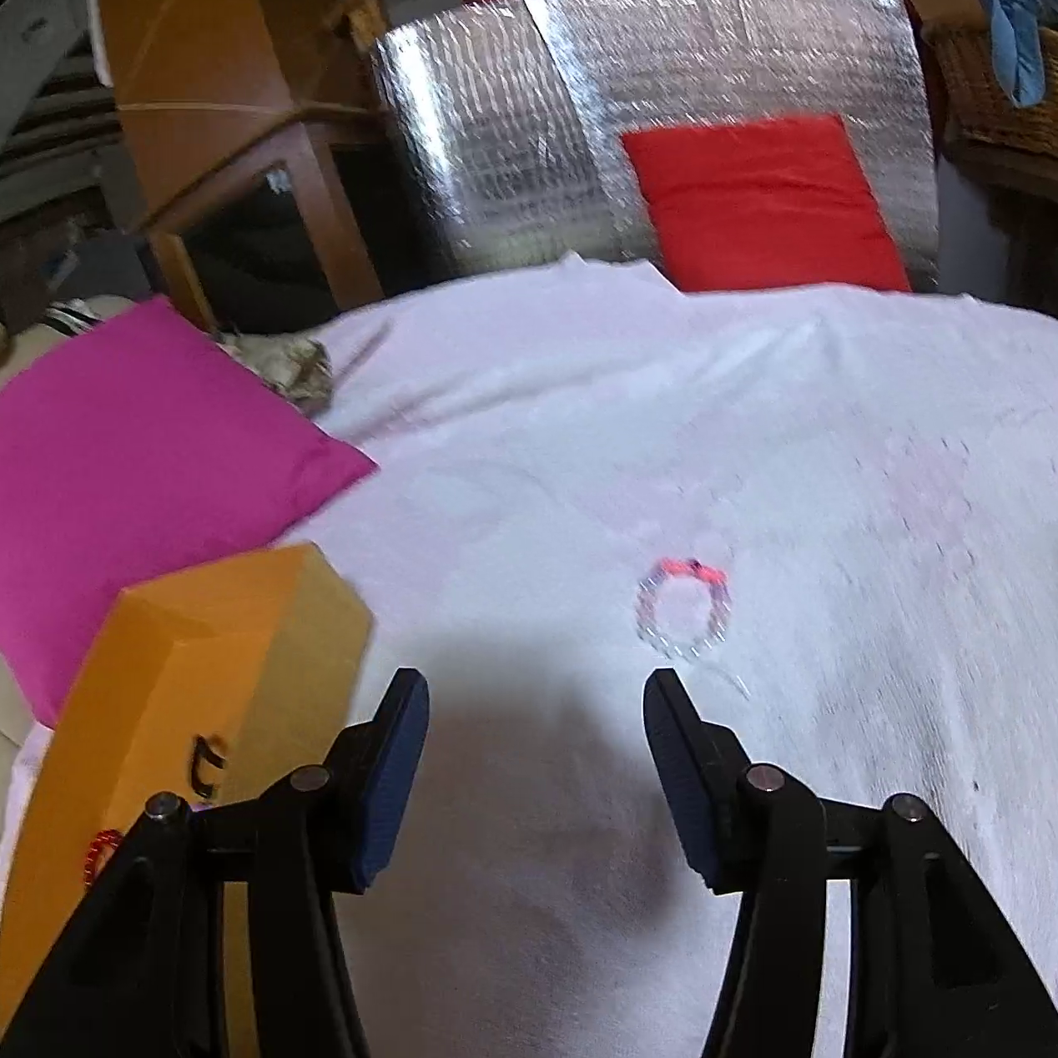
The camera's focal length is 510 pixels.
### Is the red cushion located at (763, 203) to the left or right of the orange box located at (199, 712) in the image?
Right.

### Moving the orange box located at (199, 712) toward the pink clasp located at (685, 603): is that a move to the left or to the right in this view?
Right.

### camera frame: the location of the magenta pillow located at (116, 470) relative to the pink clasp located at (685, 603), as left/right, up/down, forward/back distances? Use inches. A rough figure will do.
Left: 16 inches, then up: 3 inches, then forward: 3 inches.

### Does the pink clasp located at (685, 603) span less than 0.8 inches in width?
No.

### Which is it for the silver foil panel located at (533, 136) to reach the magenta pillow located at (116, 470): farther from the camera, or closer to it?
Closer.

